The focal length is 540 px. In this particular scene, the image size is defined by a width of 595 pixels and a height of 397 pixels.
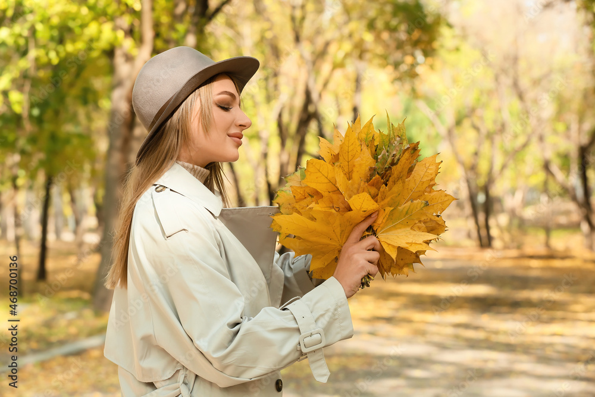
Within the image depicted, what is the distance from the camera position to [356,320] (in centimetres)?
1081

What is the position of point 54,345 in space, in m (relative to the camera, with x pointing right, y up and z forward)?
(-3.71, -2.25, 8.19)

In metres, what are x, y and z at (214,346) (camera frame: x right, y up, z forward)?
(-0.25, -0.44, 1.60)

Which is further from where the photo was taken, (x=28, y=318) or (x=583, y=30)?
(x=583, y=30)

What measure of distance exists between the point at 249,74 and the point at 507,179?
33892mm

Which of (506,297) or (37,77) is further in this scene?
(506,297)

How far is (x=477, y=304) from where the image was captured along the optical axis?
479 inches

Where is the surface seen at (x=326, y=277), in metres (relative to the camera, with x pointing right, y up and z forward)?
(0.11, -0.30, 2.04)

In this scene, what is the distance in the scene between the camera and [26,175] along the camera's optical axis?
511 inches

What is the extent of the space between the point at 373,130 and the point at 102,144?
24389 millimetres

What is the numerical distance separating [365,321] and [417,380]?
153 inches

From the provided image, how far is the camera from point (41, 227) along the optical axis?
15172mm

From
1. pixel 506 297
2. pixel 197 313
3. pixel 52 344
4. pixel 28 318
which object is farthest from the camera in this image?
pixel 506 297

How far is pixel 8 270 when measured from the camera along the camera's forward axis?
19469 mm

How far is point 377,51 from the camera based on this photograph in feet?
42.8

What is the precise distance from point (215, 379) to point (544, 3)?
11.7 metres

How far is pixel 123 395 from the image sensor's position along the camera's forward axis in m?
1.94

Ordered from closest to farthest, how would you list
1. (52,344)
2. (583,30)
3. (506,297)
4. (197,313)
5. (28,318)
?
(197,313)
(52,344)
(28,318)
(506,297)
(583,30)

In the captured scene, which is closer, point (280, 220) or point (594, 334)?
point (280, 220)

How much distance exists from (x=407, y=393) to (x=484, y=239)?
825 inches

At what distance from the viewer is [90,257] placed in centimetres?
2556

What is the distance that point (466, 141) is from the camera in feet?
103

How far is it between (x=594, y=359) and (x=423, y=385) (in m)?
2.80
